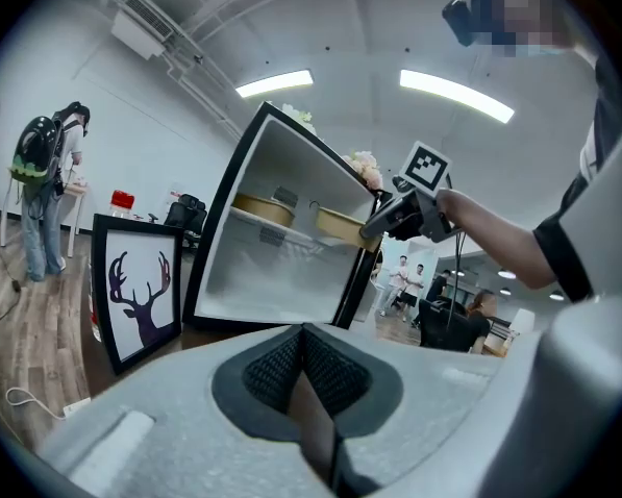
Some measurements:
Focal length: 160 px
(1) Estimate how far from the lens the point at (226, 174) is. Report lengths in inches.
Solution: 9in.
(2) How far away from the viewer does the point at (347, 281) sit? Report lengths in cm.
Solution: 47cm.
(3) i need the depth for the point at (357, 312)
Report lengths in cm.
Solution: 48cm.
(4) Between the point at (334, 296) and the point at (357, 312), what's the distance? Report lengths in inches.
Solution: 4in.
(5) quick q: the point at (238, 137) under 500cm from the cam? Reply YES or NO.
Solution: YES.
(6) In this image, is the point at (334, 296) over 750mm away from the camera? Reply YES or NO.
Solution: NO.
